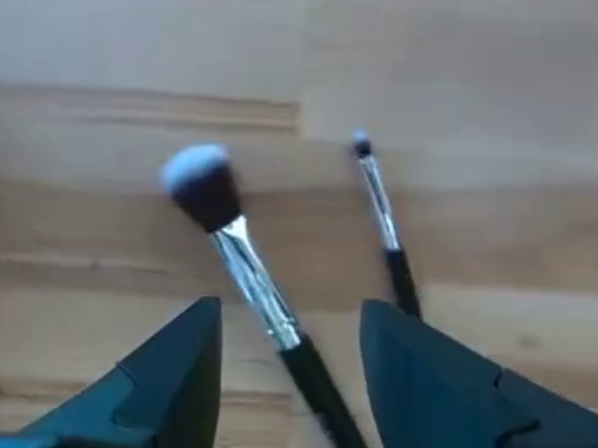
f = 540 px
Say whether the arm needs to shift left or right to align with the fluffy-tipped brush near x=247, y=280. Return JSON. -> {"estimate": "left"}
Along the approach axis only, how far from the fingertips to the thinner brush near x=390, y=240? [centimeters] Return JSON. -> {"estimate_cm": 6.7}
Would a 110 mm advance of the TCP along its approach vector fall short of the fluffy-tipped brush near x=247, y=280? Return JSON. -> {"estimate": false}
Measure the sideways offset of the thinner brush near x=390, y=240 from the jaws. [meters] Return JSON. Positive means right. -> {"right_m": 0.035}
